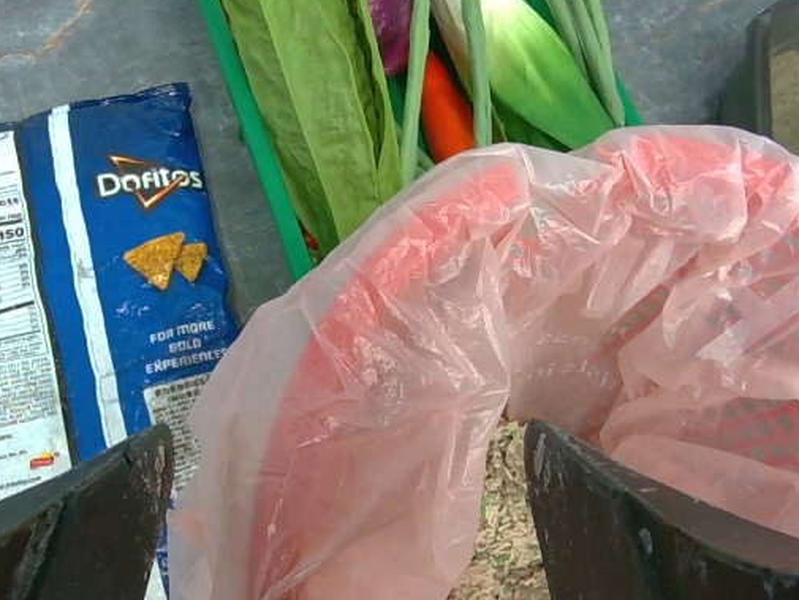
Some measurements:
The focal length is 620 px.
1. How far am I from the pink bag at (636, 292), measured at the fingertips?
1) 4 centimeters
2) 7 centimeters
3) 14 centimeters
3
